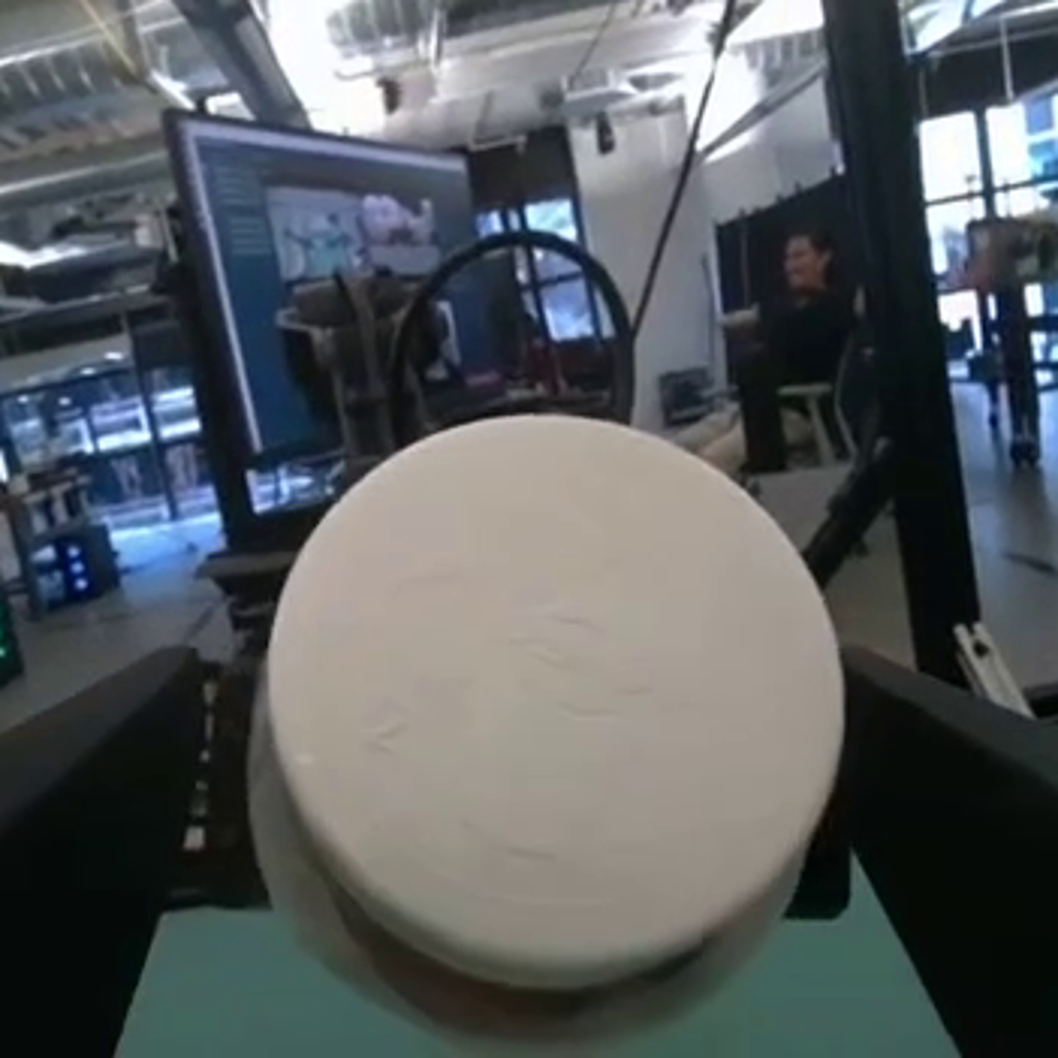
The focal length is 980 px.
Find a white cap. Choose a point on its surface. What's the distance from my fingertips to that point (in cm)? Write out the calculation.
Where the fingertips would meet: pixel (511, 696), depth ≈ 11.0 cm
White cap: pixel (550, 712), depth ≈ 8.4 cm
Ahead = object depth - fingertip depth = 8.4 - 11.0 = -2.6 cm
Right of the fingertips ≈ 0.1 cm
Down from the fingertips ≈ -0.3 cm
Distance = √(ahead² + right² + down²) = √((-2.6)² + 0.1² + (-0.3)²) = 2.6 cm
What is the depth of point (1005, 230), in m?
4.613
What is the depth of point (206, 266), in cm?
113.3
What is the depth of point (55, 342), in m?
5.265
